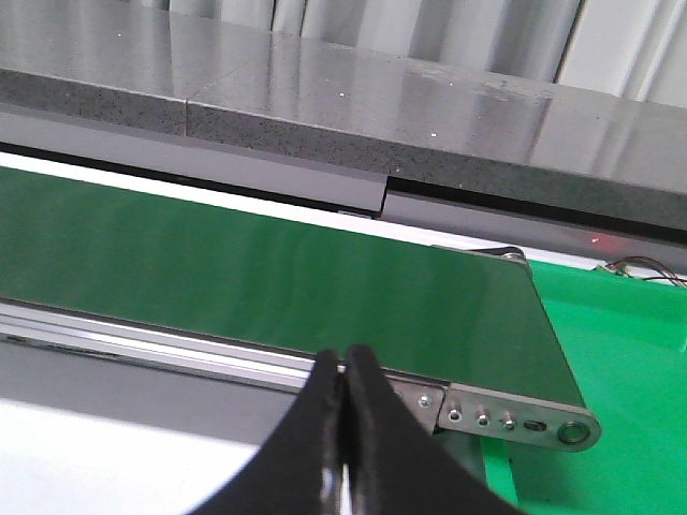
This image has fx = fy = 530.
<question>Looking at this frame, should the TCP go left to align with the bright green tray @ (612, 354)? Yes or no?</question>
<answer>No.</answer>
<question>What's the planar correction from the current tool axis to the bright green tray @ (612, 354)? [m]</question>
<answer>Right by 0.222 m; down by 0.171 m.</answer>
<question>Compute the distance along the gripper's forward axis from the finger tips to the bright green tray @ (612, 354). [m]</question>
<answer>0.288 m.</answer>
